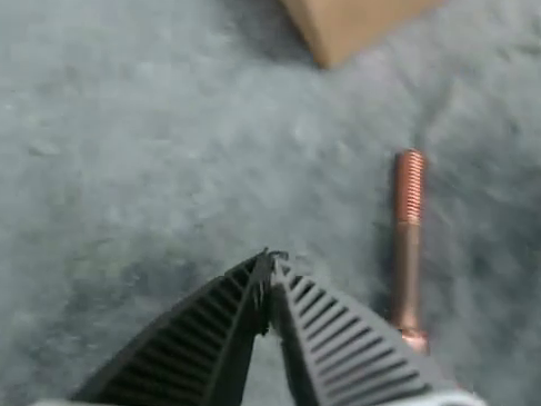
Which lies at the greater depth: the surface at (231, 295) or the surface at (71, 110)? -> The surface at (71, 110).
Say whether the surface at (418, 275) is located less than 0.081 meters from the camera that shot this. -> No.
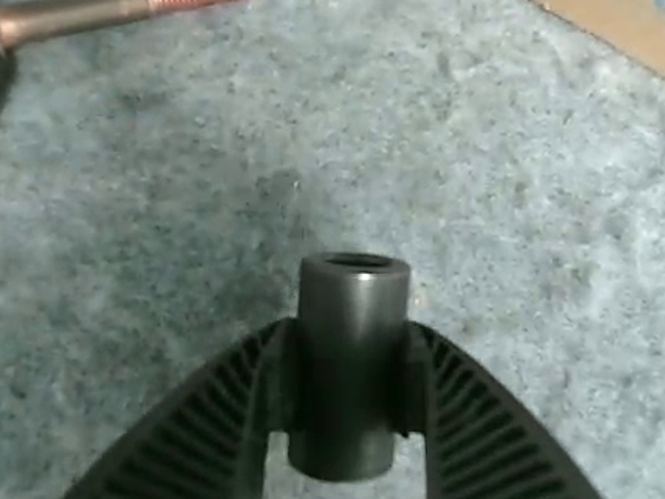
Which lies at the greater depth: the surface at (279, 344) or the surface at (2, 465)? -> The surface at (2, 465).
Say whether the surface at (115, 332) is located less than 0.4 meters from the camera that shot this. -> Yes.
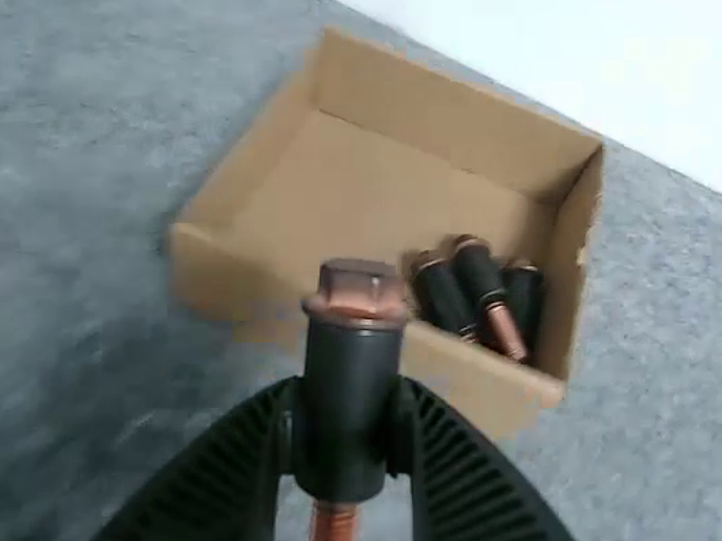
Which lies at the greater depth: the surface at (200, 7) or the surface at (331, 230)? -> The surface at (200, 7).
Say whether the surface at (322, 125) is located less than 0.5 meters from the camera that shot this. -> Yes.
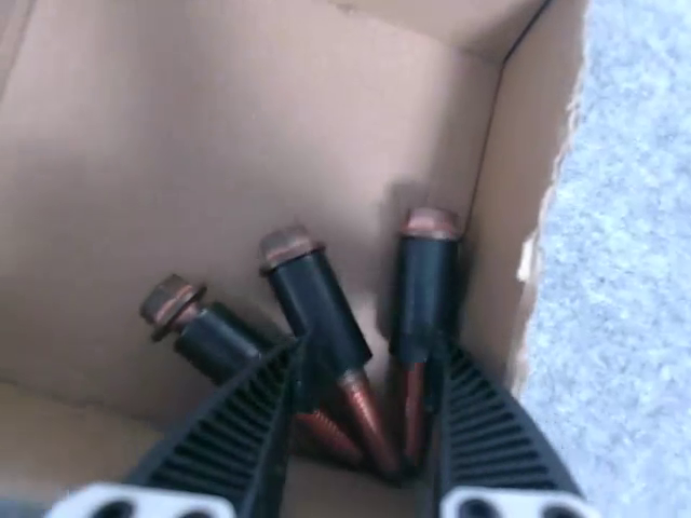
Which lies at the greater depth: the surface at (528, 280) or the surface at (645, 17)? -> The surface at (645, 17).
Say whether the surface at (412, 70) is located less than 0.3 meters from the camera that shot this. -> Yes.
